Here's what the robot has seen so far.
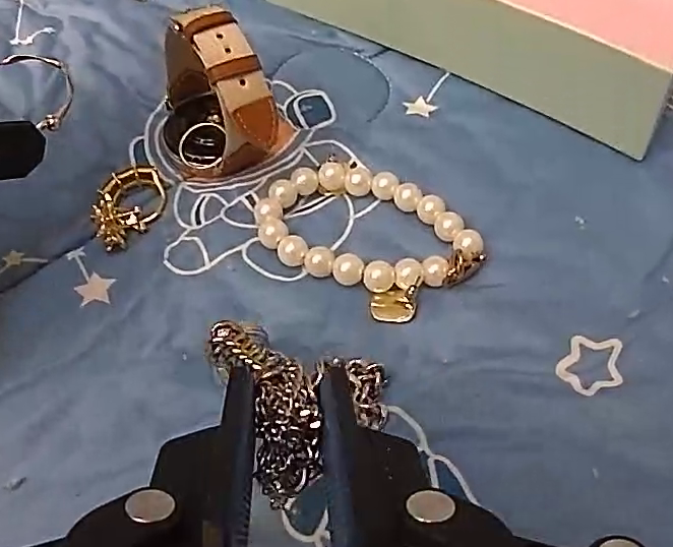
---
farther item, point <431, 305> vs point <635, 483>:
point <431, 305>
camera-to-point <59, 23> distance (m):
0.279
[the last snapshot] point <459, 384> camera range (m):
0.175
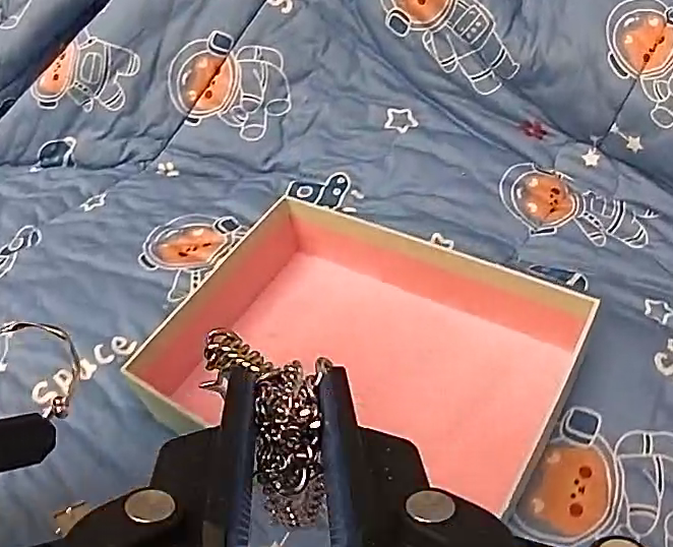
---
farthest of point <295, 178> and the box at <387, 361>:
point <295, 178>
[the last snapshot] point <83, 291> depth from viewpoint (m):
0.408
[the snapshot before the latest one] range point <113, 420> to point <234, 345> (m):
0.041
